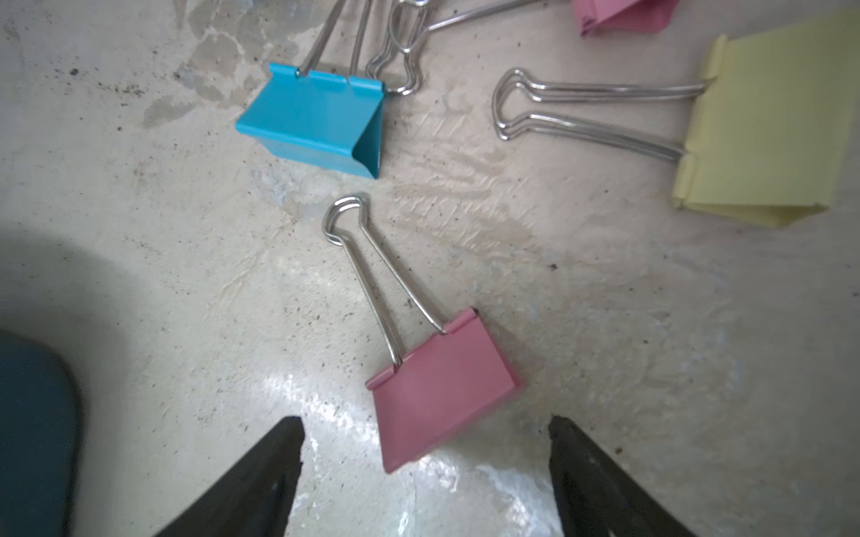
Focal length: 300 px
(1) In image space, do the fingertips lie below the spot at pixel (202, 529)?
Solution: No.
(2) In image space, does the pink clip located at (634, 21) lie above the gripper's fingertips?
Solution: Yes.
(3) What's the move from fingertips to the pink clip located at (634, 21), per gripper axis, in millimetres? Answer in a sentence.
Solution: For the tool tip to get to the pink clip located at (634, 21), move it 72 mm to the right, 112 mm up and 68 mm forward.
